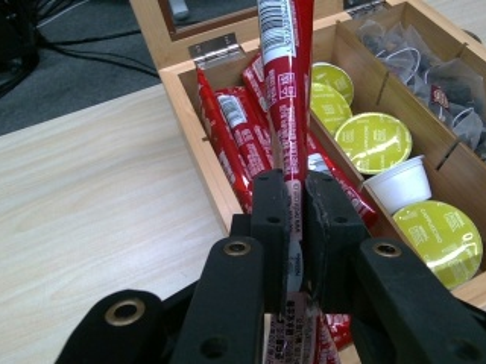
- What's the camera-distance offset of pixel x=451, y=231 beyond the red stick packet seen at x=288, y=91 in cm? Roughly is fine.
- 8 cm
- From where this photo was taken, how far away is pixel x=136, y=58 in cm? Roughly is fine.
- 141 cm
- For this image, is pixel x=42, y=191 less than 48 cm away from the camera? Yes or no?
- yes
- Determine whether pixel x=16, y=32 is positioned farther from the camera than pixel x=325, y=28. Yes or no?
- yes
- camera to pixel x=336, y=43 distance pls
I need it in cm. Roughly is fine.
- 27 cm
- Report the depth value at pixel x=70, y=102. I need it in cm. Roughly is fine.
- 129 cm
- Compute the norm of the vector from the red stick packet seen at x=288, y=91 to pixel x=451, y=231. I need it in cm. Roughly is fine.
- 15 cm
